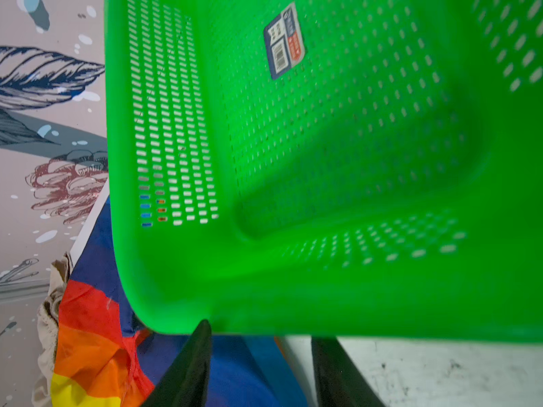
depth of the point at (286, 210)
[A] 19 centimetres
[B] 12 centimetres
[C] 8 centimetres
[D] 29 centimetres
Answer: A
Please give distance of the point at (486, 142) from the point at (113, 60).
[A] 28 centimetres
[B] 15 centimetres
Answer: A
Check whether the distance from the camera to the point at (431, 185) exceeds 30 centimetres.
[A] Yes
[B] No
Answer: B
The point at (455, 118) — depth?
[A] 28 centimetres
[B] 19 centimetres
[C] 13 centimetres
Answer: C
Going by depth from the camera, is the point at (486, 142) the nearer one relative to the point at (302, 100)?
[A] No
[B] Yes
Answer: B
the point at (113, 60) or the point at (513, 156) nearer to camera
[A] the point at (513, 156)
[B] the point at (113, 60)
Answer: A
